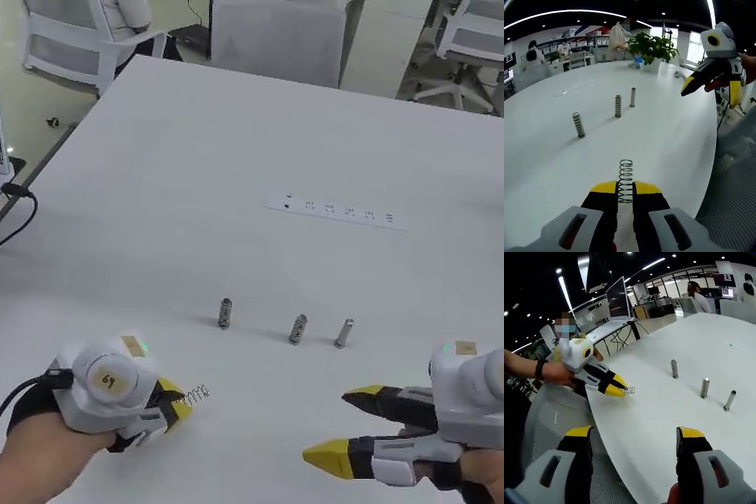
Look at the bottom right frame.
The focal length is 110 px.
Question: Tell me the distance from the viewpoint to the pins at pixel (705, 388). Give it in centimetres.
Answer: 20.4 cm

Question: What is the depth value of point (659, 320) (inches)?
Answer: 149.5 in

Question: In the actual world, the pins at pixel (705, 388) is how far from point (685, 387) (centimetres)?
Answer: 7.0 cm

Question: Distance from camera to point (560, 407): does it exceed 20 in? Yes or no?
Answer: No

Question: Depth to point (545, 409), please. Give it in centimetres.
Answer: 23.2 cm

